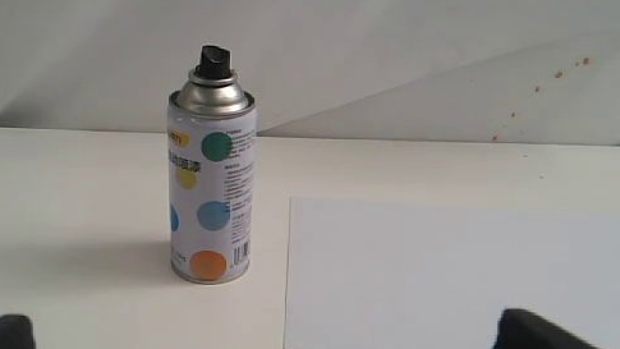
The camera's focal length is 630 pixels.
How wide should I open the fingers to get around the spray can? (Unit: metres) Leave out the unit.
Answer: 0.058
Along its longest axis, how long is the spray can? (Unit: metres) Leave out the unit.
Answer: 0.169
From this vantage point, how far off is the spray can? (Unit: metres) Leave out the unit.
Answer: 0.420
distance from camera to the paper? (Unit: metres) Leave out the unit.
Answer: 0.479
